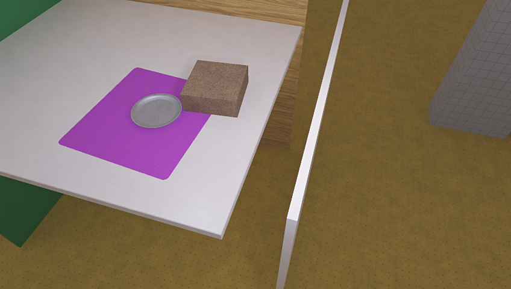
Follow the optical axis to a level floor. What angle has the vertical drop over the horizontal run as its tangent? 50 deg
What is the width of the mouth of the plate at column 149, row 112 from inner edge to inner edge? 15.8 cm
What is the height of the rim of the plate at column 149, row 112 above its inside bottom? 1.0 cm
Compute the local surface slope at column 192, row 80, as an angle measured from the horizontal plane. 0 deg
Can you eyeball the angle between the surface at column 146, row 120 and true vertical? 90 deg
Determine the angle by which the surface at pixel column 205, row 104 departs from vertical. 0 deg
